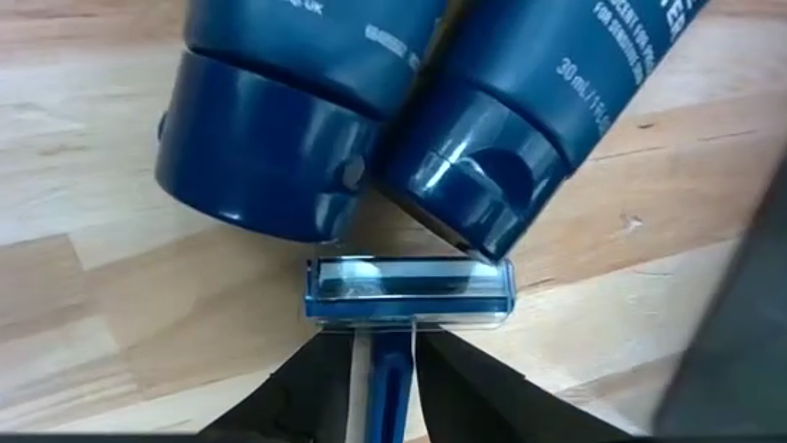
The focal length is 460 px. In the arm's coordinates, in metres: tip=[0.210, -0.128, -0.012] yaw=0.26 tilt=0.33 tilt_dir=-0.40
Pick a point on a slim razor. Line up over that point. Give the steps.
Slim razor: at (404, 304)
Going straight down, the gripper lands at: (382, 338)
Offset right in the picture: about -0.003 m
Offset up in the picture: about 0.023 m
Picture right, in the arm's axes = (cos(yaw), sin(yaw)) = (cos(0.26), sin(0.26)) = (0.966, 0.257)
Picture up, in the arm's axes = (-sin(yaw), cos(yaw)) = (-0.257, 0.966)
Move = offset right * picture right + offset up * picture up = -0.003 * (0.966, 0.257) + 0.023 * (-0.257, 0.966) = (-0.009, 0.021) m
Goal = tip + move = (0.210, -0.128) + (-0.009, 0.021) = (0.201, -0.107) m
Distance to move = sqrt((-0.009)^2 + 0.021^2) = 0.023 m
Lined up before moving (within 0.02 m)? 0.023 >= 0.02, so no
